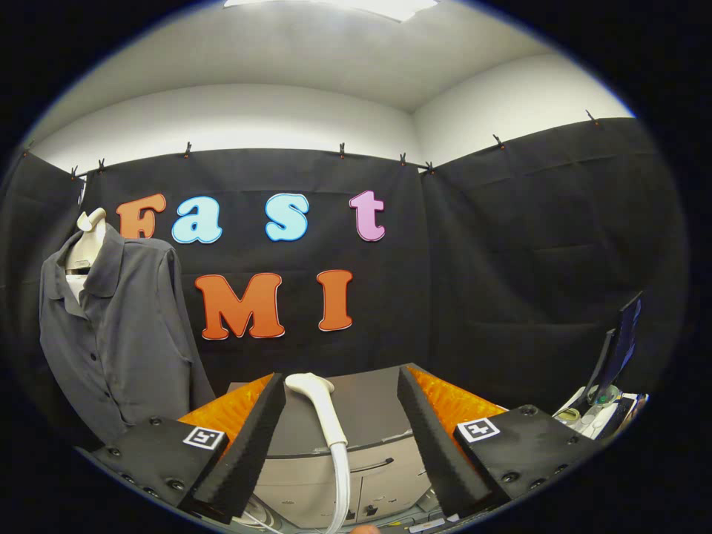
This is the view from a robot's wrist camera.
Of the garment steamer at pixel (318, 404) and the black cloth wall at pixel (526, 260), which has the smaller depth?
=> garment steamer
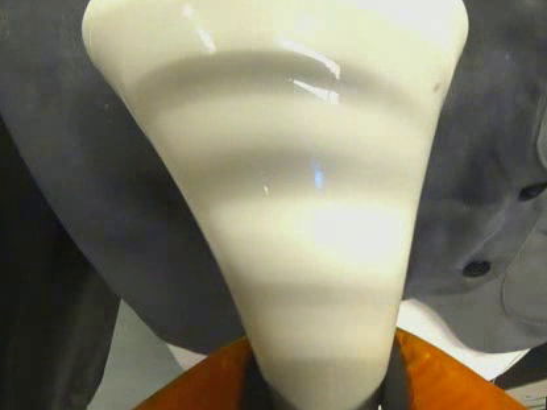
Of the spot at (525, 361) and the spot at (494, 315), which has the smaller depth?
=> spot at (494, 315)
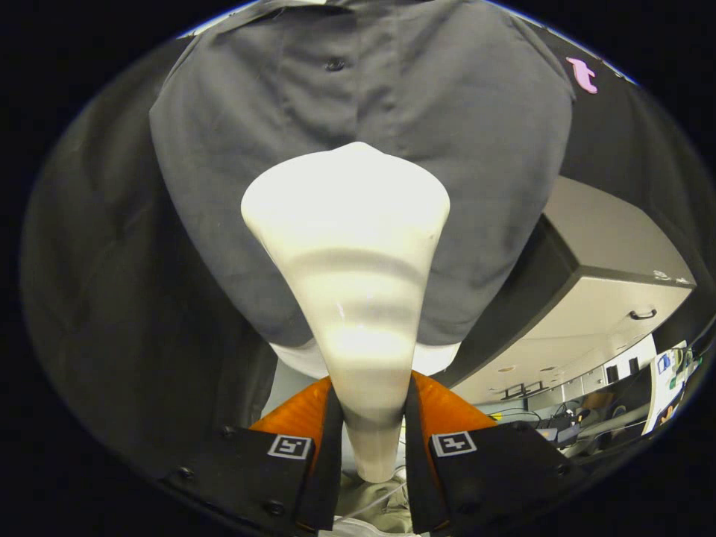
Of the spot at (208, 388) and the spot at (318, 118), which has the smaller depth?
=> spot at (318, 118)
